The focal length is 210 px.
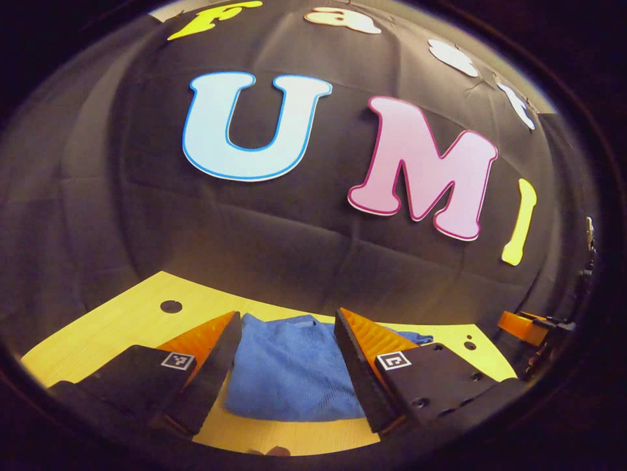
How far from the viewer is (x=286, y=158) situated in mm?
394

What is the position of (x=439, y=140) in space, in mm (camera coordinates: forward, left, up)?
(363, -292, 240)

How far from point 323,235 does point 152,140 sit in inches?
20.65

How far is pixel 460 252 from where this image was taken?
0.446m

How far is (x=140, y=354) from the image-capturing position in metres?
0.054

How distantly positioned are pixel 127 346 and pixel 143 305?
16.4 centimetres

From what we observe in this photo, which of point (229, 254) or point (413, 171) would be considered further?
point (229, 254)

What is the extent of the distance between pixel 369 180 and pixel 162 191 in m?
0.500

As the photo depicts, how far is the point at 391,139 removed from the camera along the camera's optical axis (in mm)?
372

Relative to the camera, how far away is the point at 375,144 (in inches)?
14.93

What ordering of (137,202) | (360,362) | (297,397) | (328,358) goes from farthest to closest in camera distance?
(137,202)
(328,358)
(297,397)
(360,362)

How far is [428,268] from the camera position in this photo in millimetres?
466

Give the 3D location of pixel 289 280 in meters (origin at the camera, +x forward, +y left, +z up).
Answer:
(0.497, 0.058, -0.124)

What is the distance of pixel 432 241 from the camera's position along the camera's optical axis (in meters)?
0.443

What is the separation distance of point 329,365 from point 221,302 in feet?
1.092

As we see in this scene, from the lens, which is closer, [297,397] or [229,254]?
[297,397]

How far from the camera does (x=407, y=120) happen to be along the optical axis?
1.162 feet

